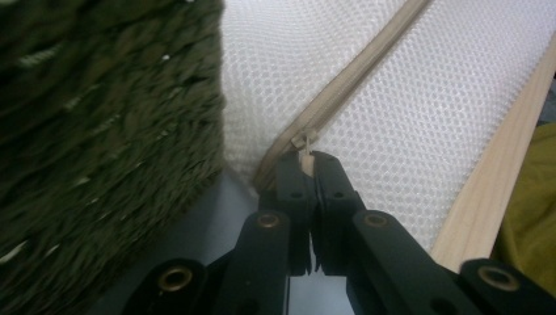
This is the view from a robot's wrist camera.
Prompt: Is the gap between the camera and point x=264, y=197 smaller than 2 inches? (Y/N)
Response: N

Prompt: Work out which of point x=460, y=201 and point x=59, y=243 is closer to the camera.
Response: point x=59, y=243

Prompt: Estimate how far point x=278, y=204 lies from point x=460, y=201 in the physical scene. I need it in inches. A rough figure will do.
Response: Approximately 6 inches.

